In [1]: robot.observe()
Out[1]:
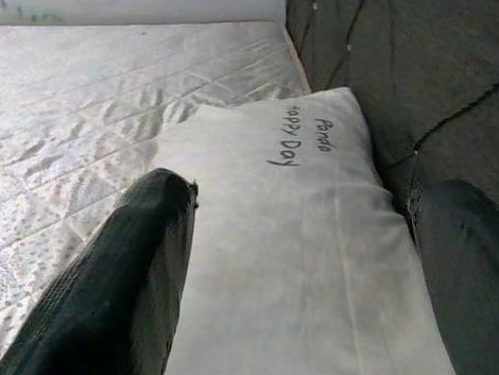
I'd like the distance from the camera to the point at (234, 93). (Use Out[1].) About 92.9 centimetres.
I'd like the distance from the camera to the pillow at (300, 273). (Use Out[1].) Depth: 33.4 centimetres.
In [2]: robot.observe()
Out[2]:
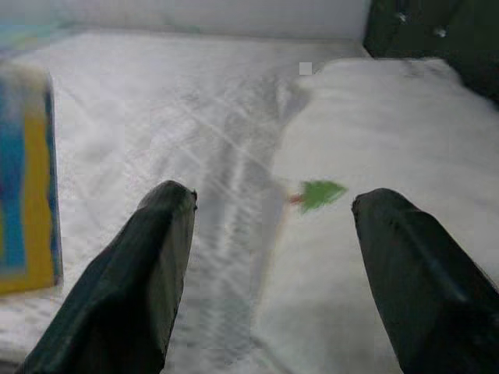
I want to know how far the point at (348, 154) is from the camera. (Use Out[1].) I'd estimate 48.0 centimetres.
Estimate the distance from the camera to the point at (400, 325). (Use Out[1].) 30.7 centimetres.
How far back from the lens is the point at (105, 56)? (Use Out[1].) Roughly 109.4 centimetres.
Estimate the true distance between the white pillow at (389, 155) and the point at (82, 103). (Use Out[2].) Around 73.7 centimetres.
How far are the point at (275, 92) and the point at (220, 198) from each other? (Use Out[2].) Around 45.2 centimetres.
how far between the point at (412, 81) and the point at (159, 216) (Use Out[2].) They're about 44.5 centimetres apart.
